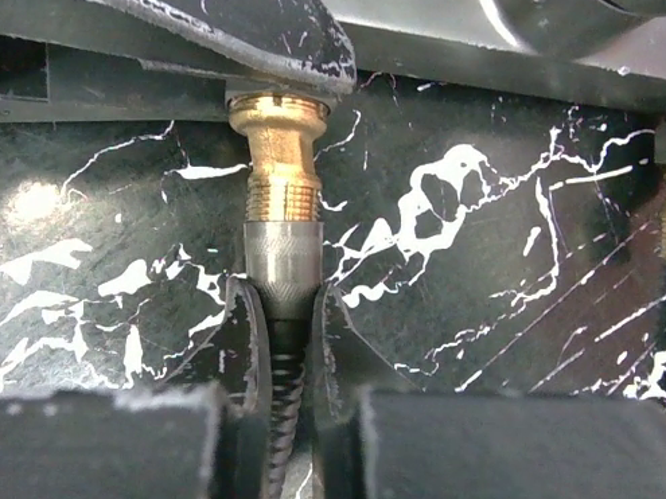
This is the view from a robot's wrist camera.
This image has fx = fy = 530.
How far back from the lens is pixel (104, 440)? Answer in a sentence.

Pixel (104, 440) lies at roughly 0.032 m from the camera.

What's the z-distance of pixel (98, 20) from the camera? Answer in a sentence.

From the lens, pixel (98, 20) is about 0.079 m away.

Is pixel (366, 105) more distant from the camera than 0.4 m? Yes or no?

No

What's the camera's distance to pixel (419, 28)? Answer in a sentence.

Pixel (419, 28) sits 0.136 m from the camera.

Check whether pixel (280, 388) lies at a greater depth than pixel (363, 347). Yes or no?

Yes

distance from camera to pixel (472, 201)? Answer in a sentence.

The camera sees pixel (472, 201) at a depth of 0.175 m.

